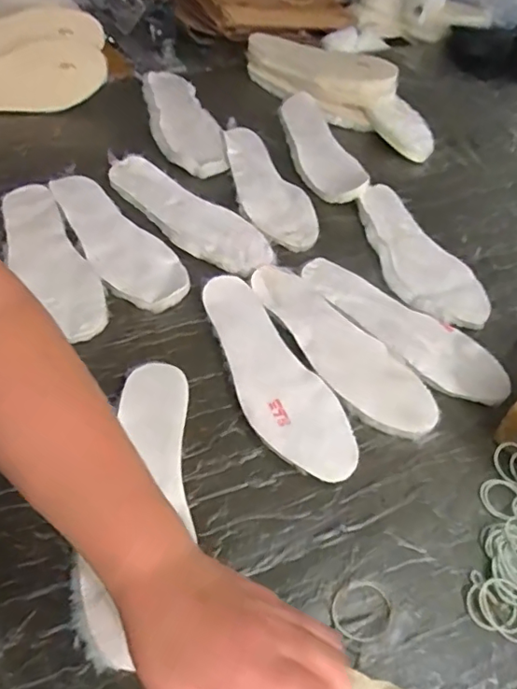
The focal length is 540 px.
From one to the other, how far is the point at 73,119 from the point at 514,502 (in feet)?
2.579

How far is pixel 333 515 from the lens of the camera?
506 millimetres

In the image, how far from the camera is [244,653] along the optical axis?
0.279 metres

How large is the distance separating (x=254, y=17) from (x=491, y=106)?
1.617 feet

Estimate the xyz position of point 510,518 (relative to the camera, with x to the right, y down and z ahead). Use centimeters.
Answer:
(24.0, 16.6, 51.4)

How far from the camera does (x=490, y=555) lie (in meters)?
0.493

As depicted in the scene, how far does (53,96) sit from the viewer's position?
840 mm

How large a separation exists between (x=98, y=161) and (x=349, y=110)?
0.427 metres

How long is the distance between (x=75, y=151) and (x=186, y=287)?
322mm

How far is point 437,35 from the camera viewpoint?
3.787 feet

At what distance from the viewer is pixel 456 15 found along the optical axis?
123.4cm

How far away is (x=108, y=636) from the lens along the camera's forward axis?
0.402 meters

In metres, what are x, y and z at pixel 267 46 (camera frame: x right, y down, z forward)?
(0.016, -0.528, 0.954)

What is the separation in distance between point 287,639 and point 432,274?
1.722 feet

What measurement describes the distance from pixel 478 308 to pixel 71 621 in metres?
0.553

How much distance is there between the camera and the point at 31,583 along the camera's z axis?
43.4 cm

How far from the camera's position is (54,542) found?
0.457 metres

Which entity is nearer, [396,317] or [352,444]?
[352,444]

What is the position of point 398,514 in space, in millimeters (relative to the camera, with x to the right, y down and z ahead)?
(134, 163, 515)

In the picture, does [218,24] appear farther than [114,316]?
Yes

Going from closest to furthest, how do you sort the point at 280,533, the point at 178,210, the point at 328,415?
the point at 280,533 → the point at 328,415 → the point at 178,210

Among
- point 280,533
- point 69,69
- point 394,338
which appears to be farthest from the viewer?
point 69,69
